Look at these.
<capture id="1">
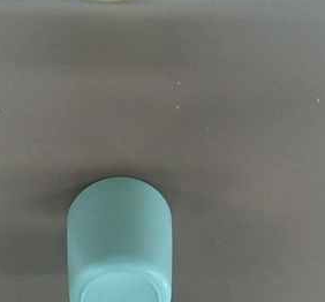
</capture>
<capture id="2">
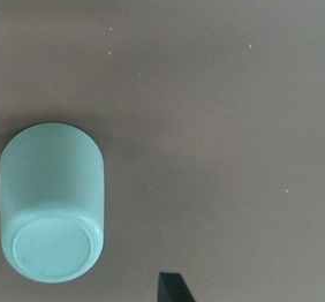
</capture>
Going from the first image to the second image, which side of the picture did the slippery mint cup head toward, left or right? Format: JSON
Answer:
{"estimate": "left"}
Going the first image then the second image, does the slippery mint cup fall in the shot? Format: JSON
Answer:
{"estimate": "no"}
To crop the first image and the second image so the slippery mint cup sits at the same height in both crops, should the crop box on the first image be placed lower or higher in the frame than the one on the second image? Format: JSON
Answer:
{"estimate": "lower"}
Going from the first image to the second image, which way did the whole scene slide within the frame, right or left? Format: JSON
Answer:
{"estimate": "left"}
